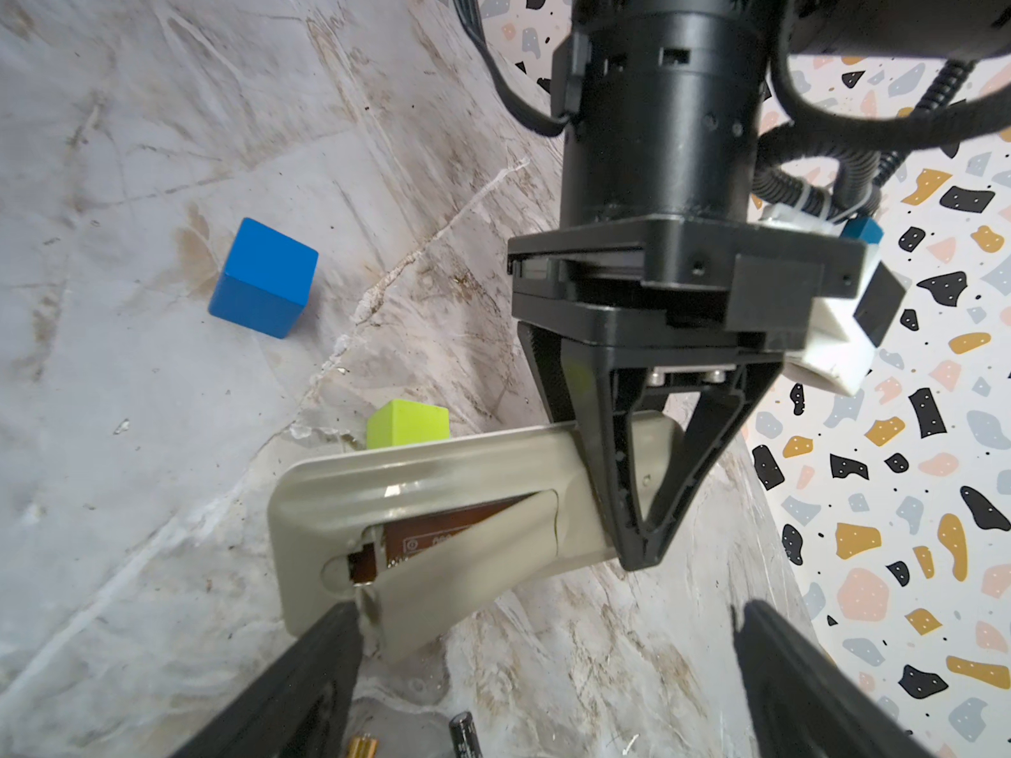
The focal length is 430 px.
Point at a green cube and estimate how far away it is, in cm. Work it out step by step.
Location: (406, 425)
Edge pixels: (366, 427), (449, 415)
Size in the image = √((449 - 366)² + (427 - 415)²) = 84 px
Actual size ≈ 3.8 cm
Distance = focal length · actual size / size in the image = 430 · 3.8 / 84 = 19.5 cm
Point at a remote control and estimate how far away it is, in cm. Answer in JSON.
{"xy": [479, 464], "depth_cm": 12.6}
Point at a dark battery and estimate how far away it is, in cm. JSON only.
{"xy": [464, 735], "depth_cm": 18.5}
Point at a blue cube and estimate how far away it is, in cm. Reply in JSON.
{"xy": [263, 278], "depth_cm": 17.3}
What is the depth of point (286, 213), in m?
0.226
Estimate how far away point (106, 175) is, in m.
0.174
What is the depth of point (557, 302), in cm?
12.3
